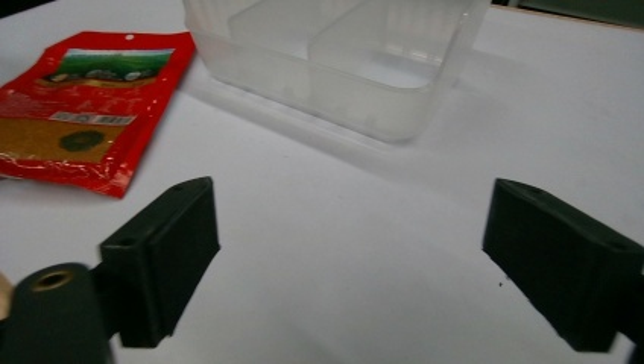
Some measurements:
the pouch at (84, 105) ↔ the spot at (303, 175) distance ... 20 centimeters
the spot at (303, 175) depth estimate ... 23 centimeters
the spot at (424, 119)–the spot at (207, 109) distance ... 18 centimeters
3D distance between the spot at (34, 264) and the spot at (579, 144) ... 36 centimeters
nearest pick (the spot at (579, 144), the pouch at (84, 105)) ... the spot at (579, 144)
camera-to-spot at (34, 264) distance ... 19 centimeters
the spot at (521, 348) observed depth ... 15 centimeters
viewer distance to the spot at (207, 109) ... 28 centimeters
